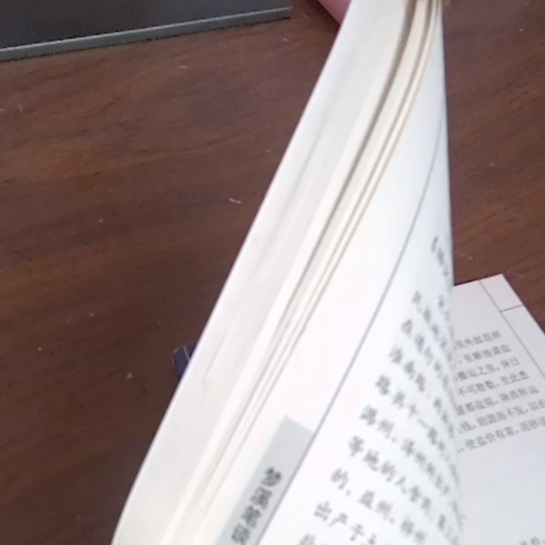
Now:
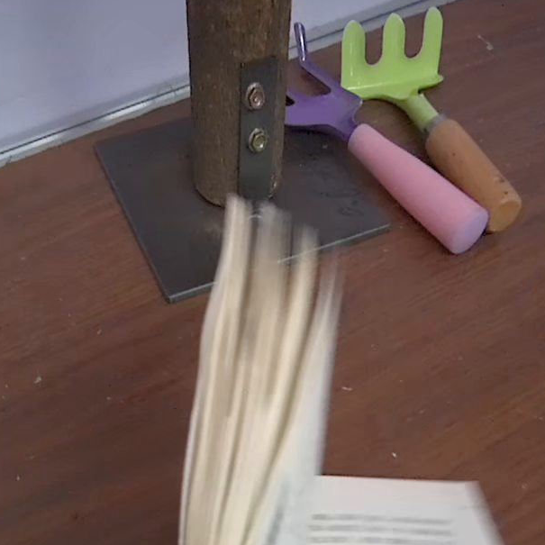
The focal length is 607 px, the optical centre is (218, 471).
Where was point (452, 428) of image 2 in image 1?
hidden
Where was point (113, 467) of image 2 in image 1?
out of view
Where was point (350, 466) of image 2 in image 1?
hidden
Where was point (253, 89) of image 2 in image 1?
out of view
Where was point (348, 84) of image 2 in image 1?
out of view
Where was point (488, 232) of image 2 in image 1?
hidden
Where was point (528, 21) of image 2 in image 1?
out of view
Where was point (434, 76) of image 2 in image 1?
out of view
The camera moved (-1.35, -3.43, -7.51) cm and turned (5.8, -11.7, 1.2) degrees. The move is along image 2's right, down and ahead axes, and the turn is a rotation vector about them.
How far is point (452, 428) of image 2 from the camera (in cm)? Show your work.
Match in image 1: hidden, so can't triangulate
Depth ≈ 29.5 cm
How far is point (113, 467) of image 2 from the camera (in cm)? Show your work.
Match in image 1: out of view, so can't triangulate
Depth ≈ 29.0 cm
